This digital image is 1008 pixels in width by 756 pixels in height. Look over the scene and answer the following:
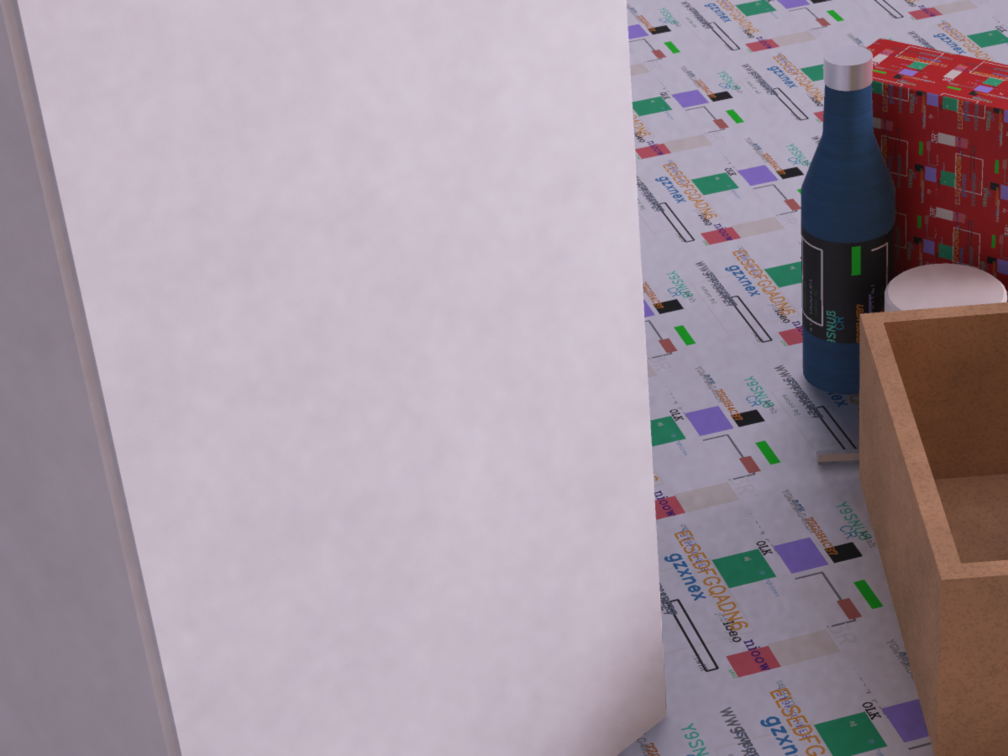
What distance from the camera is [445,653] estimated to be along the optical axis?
1.013 metres

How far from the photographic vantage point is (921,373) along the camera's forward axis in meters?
1.292

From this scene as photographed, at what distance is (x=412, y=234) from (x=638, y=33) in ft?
3.616

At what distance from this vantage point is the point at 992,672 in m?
1.095

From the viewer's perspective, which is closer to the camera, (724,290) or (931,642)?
(931,642)

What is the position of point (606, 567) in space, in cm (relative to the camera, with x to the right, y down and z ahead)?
(5.2, 9.6, 108.5)

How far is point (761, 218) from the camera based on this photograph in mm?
1644

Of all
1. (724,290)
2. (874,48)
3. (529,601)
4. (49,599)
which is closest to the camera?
(49,599)

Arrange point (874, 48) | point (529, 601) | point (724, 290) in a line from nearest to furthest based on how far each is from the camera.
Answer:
point (529, 601) → point (874, 48) → point (724, 290)

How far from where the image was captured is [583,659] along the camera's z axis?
1098 millimetres

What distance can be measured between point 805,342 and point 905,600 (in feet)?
0.935

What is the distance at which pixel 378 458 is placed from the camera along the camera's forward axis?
933 mm

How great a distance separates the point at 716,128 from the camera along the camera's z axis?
1781mm

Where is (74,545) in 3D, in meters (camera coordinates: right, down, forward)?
(-0.176, 0.069, 0.878)

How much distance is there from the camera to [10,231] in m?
0.794

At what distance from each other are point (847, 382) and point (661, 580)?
0.757 feet

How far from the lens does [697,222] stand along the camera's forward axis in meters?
1.648

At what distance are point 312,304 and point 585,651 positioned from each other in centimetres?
30.6

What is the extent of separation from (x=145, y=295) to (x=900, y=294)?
0.660 m

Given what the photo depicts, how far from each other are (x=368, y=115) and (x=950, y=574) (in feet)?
1.310

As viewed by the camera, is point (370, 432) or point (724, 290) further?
point (724, 290)

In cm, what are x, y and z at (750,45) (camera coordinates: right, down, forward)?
(22.0, -29.7, 191.7)
